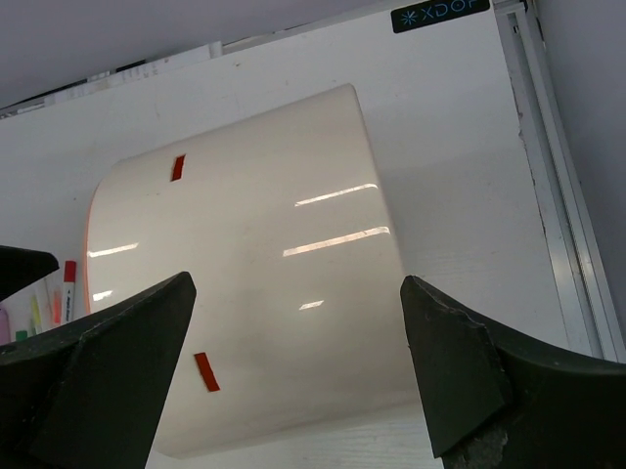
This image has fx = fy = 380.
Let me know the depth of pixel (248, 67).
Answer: Roughly 51.2 cm from the viewpoint.
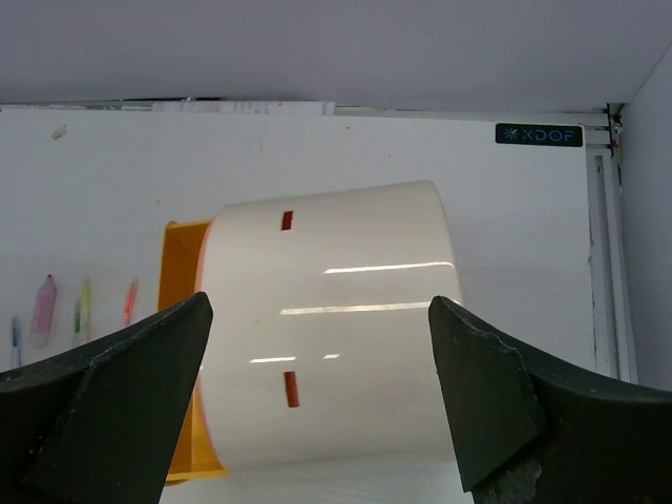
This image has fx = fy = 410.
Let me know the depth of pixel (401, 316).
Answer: Roughly 24.3 cm from the viewpoint.
